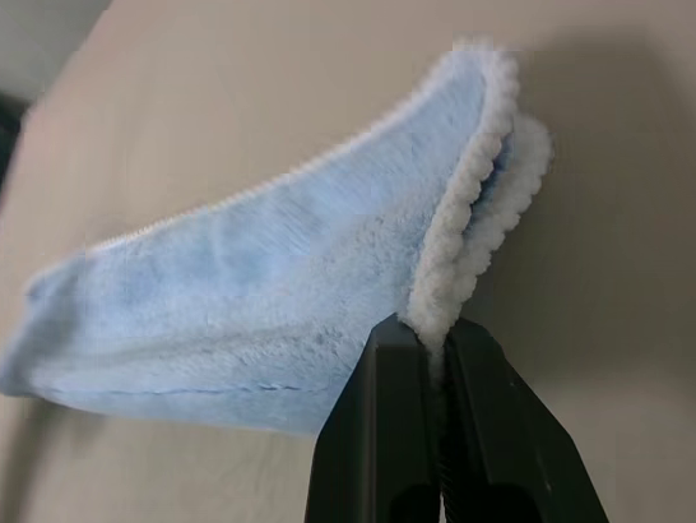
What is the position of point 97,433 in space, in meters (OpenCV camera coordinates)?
(-0.137, 0.094, 0.276)

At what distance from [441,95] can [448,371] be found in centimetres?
8.0

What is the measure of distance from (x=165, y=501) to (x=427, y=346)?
17.7cm

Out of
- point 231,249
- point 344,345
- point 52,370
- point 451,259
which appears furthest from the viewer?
point 52,370

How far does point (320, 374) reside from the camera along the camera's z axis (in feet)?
0.42

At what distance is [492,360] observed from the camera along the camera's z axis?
2.90 inches

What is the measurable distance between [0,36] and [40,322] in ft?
2.75

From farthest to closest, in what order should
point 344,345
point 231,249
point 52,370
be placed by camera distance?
1. point 52,370
2. point 231,249
3. point 344,345

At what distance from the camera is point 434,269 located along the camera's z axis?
0.278 feet

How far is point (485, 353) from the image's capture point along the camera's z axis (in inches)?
2.94

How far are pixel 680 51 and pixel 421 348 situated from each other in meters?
0.10

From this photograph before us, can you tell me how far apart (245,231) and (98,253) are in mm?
139

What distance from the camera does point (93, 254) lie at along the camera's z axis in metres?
0.29

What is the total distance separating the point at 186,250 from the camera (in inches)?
8.60

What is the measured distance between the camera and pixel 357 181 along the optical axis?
0.15 meters

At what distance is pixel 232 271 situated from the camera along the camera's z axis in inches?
7.58

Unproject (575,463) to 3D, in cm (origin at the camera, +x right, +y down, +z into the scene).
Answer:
(2.9, 2.5, 6.1)

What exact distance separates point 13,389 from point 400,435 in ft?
1.20

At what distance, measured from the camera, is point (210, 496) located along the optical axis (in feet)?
0.60

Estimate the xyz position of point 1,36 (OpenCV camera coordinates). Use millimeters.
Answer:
(-608, -395, 905)

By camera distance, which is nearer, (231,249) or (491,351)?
(491,351)

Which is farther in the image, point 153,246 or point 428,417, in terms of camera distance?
point 153,246
